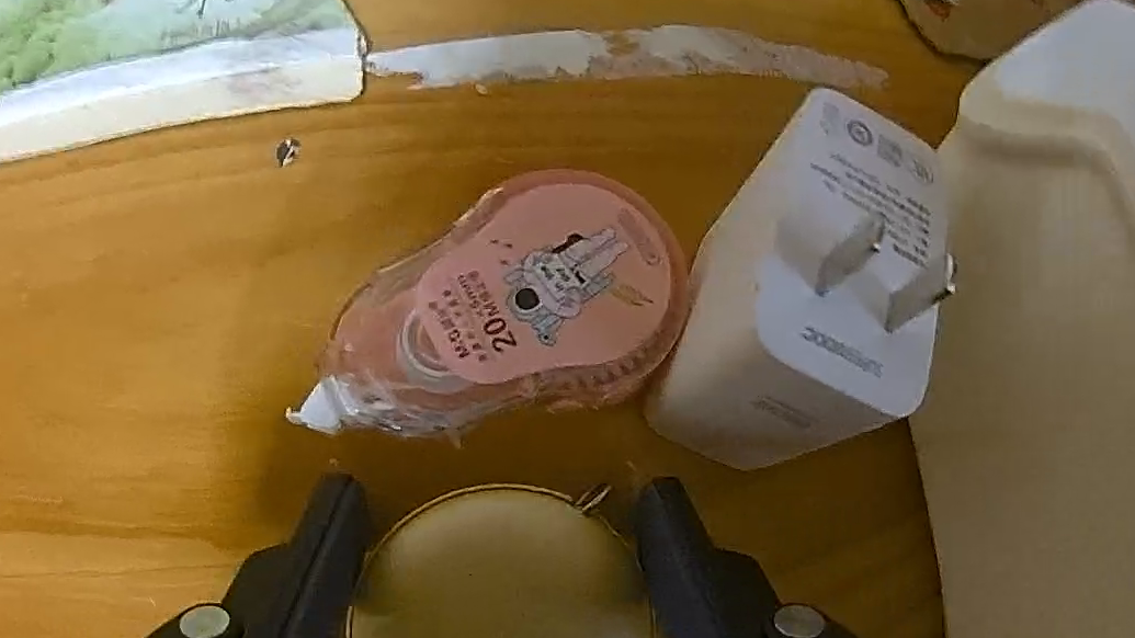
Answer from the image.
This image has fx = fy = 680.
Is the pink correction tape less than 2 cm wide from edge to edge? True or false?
false

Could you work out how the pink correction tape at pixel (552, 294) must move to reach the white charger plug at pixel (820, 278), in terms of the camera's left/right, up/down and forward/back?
right: 3.6 cm / up: 0.1 cm / back: 3.7 cm

